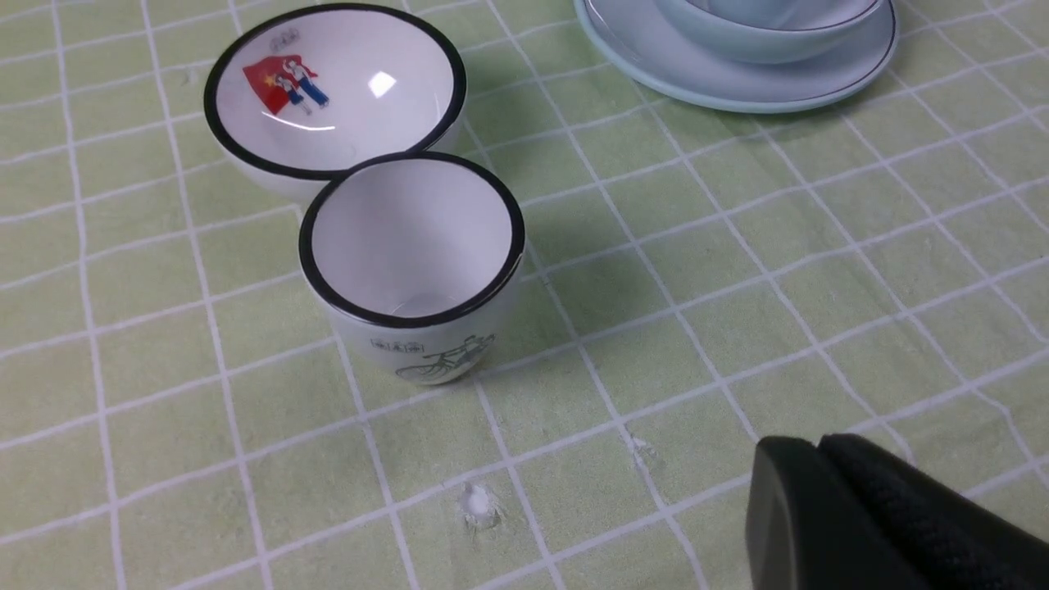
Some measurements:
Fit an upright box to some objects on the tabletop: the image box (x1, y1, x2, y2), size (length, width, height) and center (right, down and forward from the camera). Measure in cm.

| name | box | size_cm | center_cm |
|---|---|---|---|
| white bowl | [299, 152, 525, 384] | [7.3, 7.2, 7.6] | [-3.9, 0.0, 28.3] |

